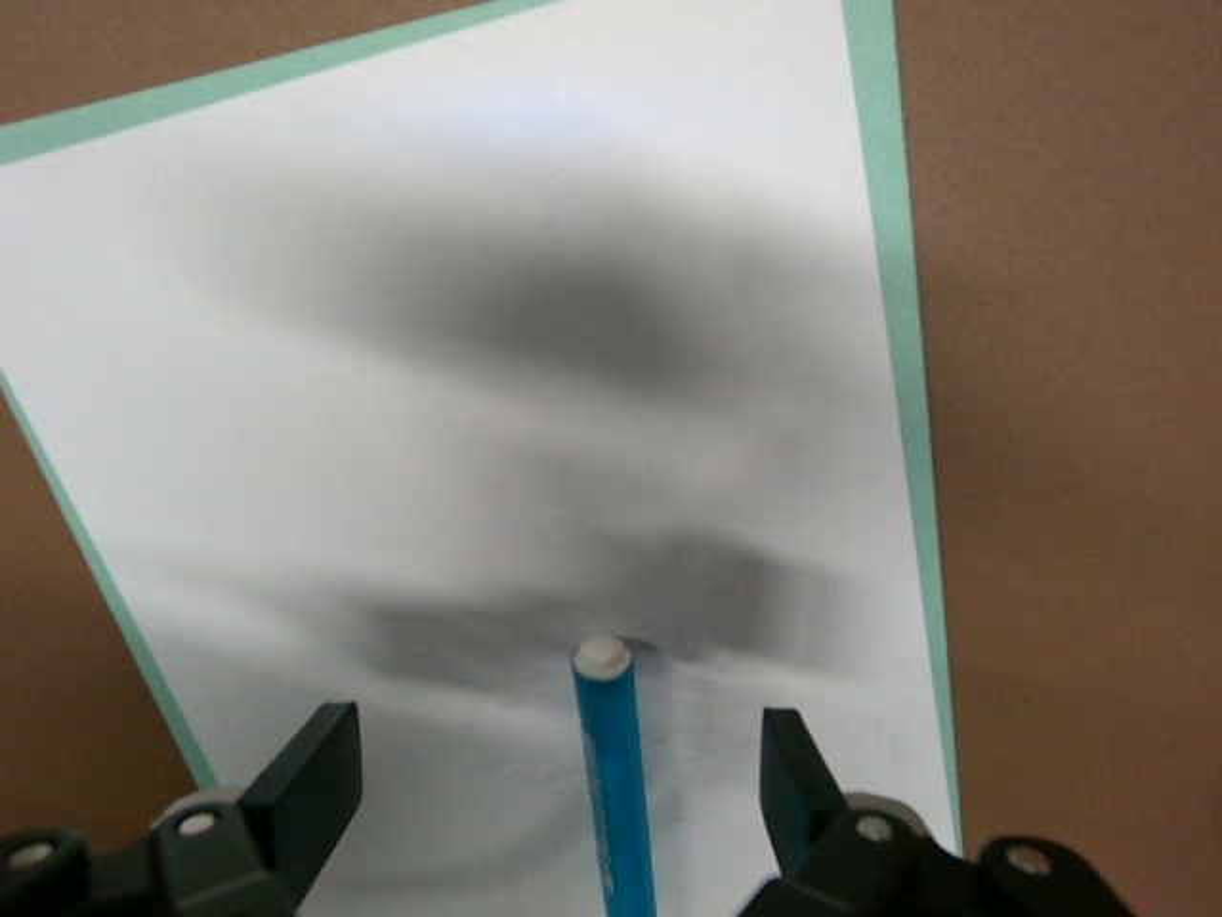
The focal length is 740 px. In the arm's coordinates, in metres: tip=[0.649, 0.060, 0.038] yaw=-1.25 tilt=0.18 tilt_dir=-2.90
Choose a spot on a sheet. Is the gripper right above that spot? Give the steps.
Sheet: pixel (478, 344)
Spot straight below the gripper: (575, 651)
Gap right in the picture: about -0.022 m
Gap up in the picture: about 0.081 m
Picture right, in the arm's axes = (cos(yaw), sin(yaw)) = (cos(-1.25), sin(-1.25)) = (0.315, -0.949)
Picture up, in the arm's axes = (-sin(yaw), cos(yaw)) = (0.949, 0.315)
Move = gap right * picture right + gap up * picture up = -0.022 * (0.315, -0.949) + 0.081 * (0.949, 0.315) = (0.070, 0.046) m
New position = tip + move = (0.649, 0.060) + (0.070, 0.046) = (0.719, 0.106) m
Length of the move = sqrt(0.070^2 + 0.046^2) = 0.084 m
Lined up (within 0.02 m)? 0.084 >= 0.02, so no
